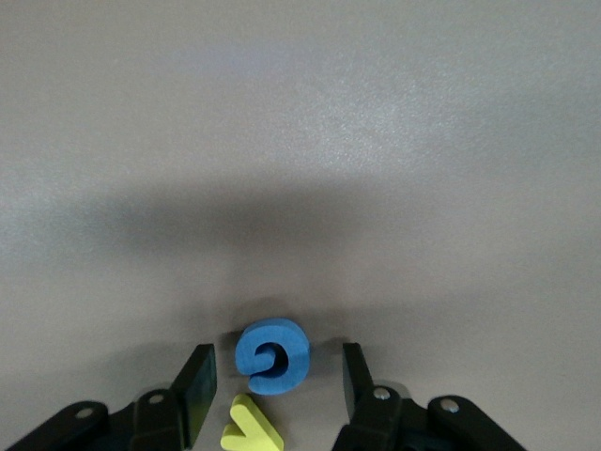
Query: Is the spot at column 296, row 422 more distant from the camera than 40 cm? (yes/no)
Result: No.
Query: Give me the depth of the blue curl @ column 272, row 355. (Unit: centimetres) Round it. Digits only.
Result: 16
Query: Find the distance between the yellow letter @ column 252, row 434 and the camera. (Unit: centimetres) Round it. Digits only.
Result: 16
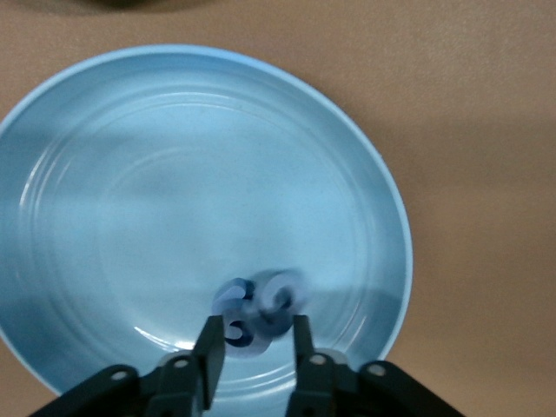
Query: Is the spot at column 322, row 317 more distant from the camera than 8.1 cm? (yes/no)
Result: Yes.
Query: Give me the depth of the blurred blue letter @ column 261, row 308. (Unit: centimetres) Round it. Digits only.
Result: 17
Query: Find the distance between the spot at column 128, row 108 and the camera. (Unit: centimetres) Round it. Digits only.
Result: 15
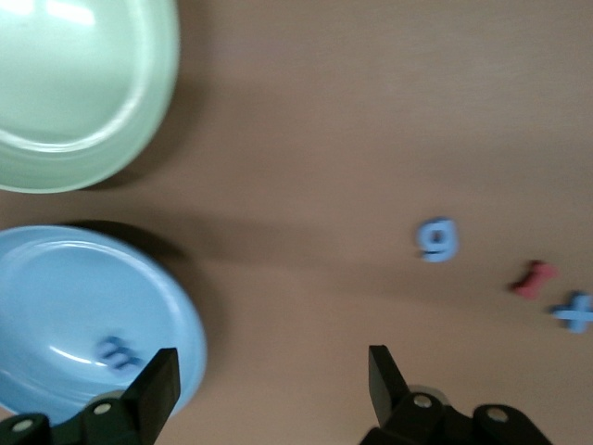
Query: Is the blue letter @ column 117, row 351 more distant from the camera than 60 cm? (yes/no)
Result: No.
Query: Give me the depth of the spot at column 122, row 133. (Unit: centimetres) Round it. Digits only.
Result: 23
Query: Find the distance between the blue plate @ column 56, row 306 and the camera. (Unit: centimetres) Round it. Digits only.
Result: 28
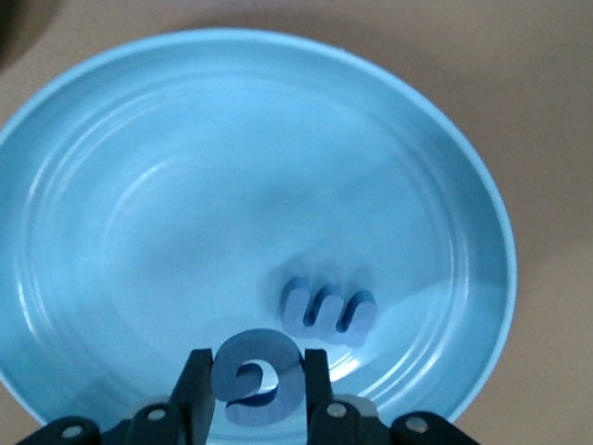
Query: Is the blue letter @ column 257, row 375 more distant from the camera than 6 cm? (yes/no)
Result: Yes.
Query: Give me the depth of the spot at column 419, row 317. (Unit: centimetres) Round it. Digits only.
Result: 19
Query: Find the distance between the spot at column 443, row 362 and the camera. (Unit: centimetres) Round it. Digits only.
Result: 19
